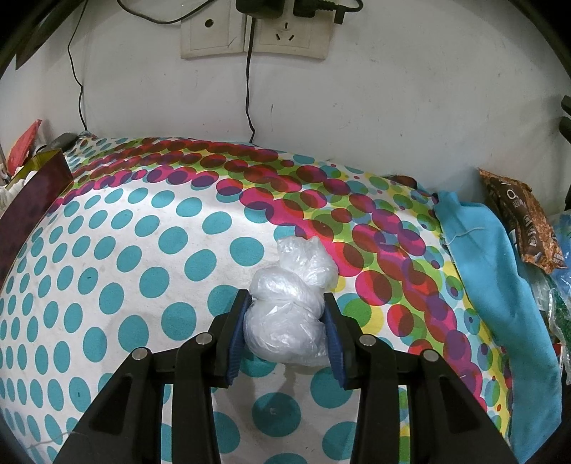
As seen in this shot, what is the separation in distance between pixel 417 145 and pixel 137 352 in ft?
0.938

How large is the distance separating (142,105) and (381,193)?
0.348 m

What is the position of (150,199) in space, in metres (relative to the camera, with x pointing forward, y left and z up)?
(0.178, 0.128, 0.041)

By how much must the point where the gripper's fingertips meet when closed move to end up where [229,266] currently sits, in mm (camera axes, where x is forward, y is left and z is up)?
(13, 38, 21)

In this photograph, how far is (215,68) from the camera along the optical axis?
18.3 cm

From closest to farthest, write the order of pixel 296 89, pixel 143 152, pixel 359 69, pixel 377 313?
pixel 377 313 → pixel 359 69 → pixel 296 89 → pixel 143 152

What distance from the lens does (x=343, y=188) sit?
20.8 centimetres

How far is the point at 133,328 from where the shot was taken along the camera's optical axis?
0.347ft

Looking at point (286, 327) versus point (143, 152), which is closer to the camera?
point (286, 327)

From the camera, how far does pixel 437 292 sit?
0.460 feet

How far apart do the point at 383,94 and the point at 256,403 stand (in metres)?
0.269

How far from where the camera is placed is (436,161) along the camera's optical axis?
7.89 inches

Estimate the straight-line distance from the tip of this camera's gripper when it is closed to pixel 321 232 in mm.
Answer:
64

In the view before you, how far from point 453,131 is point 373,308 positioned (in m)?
0.211

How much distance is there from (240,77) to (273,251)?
0.643ft

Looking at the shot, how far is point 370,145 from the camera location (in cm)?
21.7

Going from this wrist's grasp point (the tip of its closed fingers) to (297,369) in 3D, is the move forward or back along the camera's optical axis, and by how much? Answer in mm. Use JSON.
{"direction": "back", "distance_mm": 25}

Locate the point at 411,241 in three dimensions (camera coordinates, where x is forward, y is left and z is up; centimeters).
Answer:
(17.2, -11.2, 0.1)

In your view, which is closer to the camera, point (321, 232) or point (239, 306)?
point (239, 306)

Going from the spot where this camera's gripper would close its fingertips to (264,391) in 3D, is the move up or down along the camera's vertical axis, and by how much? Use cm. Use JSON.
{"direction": "down", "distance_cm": 4.1}

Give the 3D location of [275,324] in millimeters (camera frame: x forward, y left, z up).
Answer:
(89, 4, -35)

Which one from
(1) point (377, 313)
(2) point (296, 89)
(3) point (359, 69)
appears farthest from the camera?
(2) point (296, 89)

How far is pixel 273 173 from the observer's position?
213mm

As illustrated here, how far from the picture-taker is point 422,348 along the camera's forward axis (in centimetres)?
11.2

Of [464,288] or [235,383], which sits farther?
[464,288]

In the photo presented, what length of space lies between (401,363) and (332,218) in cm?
13.2

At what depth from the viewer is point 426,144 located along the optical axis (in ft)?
0.625
